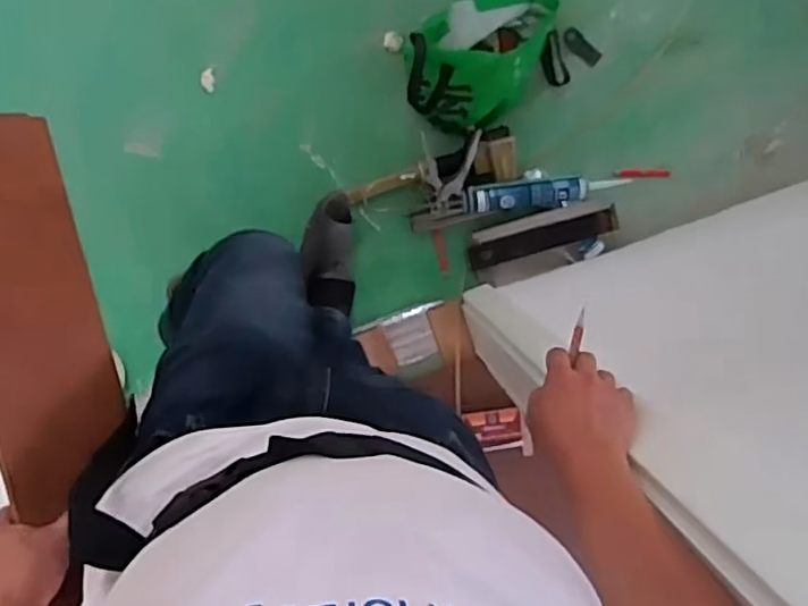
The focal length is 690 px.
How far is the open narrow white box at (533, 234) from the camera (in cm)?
145.0
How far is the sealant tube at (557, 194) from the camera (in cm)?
138.7
